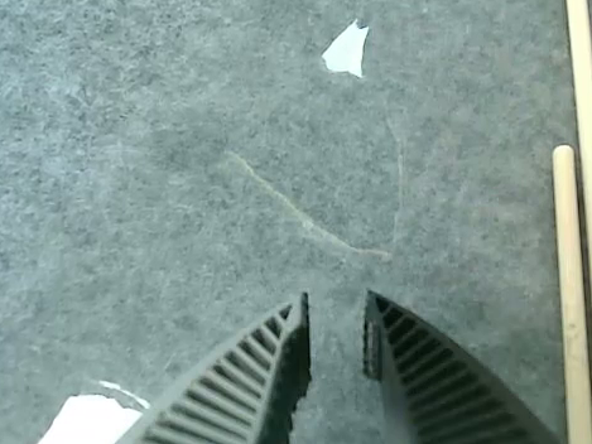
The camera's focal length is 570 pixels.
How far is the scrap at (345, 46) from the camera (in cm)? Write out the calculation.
Physical size ≈ 1.1 cm
Opposite edges: (330, 44), (363, 49)
Apparent size = sqrt((363 - 330)^2 + (49 - 44)^2) = 33 px
Distance from the camera = focal length * physical size / apparent size = 570 * 1.1 / 33 = 19.0 cm
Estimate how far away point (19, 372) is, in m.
0.15
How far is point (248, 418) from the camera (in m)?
0.09
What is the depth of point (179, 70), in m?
0.18
